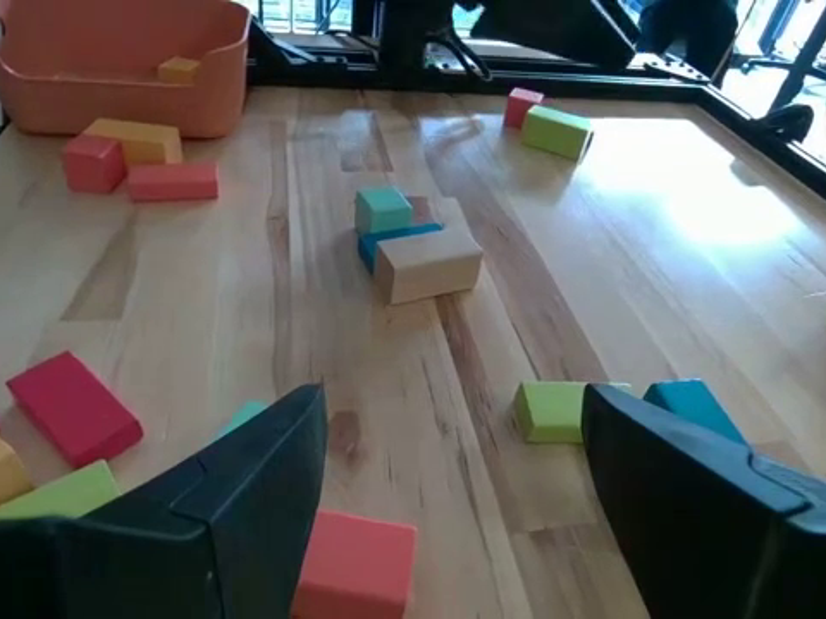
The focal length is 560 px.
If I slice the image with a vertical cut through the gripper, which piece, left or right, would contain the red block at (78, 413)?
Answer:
left
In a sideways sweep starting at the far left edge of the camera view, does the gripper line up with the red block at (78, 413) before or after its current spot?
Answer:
before
